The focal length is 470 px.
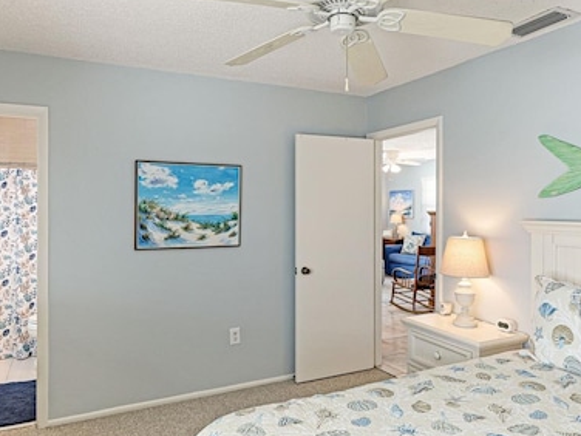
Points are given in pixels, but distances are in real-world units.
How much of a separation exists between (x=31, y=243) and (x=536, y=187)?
14.3 feet

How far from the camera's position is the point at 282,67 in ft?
10.9

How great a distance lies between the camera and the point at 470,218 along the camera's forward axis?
3231 millimetres

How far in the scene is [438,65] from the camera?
3.31 metres

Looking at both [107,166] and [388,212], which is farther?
[388,212]

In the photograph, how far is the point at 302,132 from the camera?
392cm

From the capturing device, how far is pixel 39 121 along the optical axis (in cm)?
301

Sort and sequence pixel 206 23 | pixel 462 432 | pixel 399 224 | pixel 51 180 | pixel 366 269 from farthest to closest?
pixel 399 224 > pixel 366 269 > pixel 51 180 > pixel 206 23 > pixel 462 432

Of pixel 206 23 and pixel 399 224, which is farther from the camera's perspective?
pixel 399 224

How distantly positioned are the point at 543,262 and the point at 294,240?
183cm

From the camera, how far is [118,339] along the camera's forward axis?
128 inches

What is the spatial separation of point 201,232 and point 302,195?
0.85m

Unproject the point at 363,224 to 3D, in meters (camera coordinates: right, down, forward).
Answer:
(0.62, 0.06, 4.03)

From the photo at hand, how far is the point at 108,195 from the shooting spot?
321 cm

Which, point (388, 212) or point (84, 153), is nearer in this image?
point (84, 153)

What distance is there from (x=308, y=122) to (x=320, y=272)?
1.25 metres

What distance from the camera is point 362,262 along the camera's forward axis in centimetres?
404

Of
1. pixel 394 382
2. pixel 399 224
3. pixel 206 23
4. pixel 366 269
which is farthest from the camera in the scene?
pixel 399 224

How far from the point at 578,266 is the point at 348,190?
1863 millimetres

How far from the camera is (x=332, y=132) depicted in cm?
409

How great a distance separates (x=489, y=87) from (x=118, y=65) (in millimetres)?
2478

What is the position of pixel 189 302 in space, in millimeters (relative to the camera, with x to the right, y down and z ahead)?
(-744, 618, 3480)

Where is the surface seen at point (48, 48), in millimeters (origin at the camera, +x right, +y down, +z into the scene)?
(-1491, -1044, 2898)
